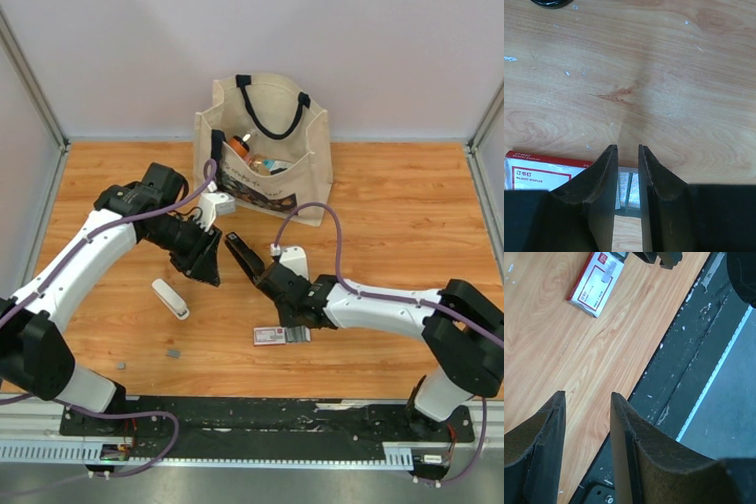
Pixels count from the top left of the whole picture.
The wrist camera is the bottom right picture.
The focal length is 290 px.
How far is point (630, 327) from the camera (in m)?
0.363
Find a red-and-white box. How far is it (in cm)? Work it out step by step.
Location: (595, 285)
Endpoints: (583, 268), (615, 283)
Apparent size = √((615 − 583)² + (283 − 268)²) = 35 px
Real size ≈ 4.0 cm
Distance from the camera = focal length × real size / apparent size = 290 × 4.0 / 35 = 33.1 cm
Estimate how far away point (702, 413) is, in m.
0.460
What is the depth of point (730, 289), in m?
0.425
